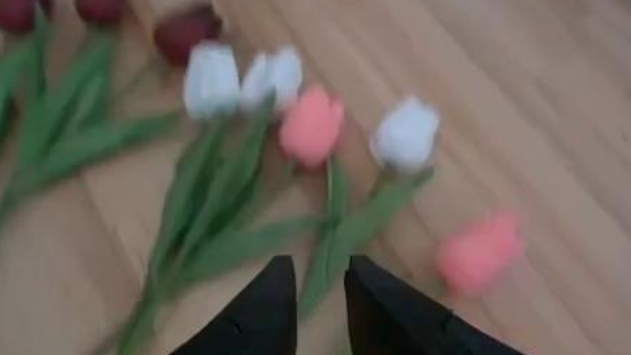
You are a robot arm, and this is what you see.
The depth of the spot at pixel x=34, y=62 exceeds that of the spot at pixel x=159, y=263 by 3.8 cm.
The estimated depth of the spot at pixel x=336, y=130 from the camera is 27.6 cm.
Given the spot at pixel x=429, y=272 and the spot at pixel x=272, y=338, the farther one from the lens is the spot at pixel x=429, y=272.
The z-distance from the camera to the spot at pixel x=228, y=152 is 27.5 cm.
